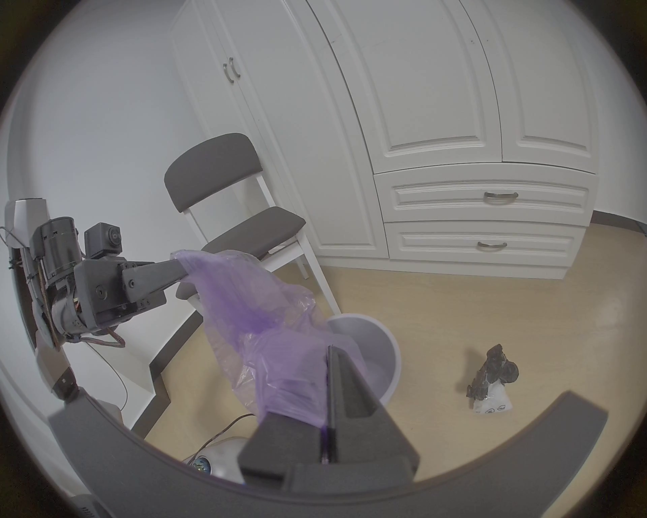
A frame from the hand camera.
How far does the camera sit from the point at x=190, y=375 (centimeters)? Estimated at 64.0 centimeters.
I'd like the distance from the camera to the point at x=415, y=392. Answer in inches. The depth is 14.7 inches.
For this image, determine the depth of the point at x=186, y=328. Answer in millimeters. Somewhere near 860 millimeters.
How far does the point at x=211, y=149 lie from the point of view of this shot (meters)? 0.534 meters or so.
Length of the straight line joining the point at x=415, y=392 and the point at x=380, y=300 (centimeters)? About 36.3 centimeters, straight-line.
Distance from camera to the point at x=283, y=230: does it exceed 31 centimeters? Yes
